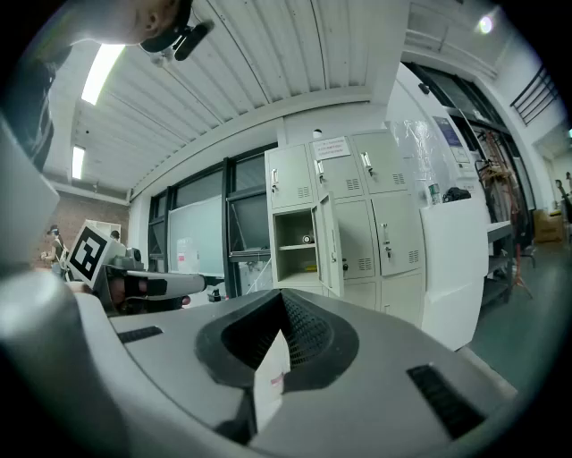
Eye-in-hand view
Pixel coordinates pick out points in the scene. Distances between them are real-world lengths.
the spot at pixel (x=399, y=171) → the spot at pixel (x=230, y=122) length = 211 cm.
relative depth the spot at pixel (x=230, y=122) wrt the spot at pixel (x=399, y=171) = 97 cm.
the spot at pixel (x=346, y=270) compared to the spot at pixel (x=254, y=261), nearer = The spot at pixel (x=346, y=270).
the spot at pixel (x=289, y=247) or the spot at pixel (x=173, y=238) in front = The spot at pixel (x=289, y=247).
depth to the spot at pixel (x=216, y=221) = 196 cm.
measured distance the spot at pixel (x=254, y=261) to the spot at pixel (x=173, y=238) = 202 cm.
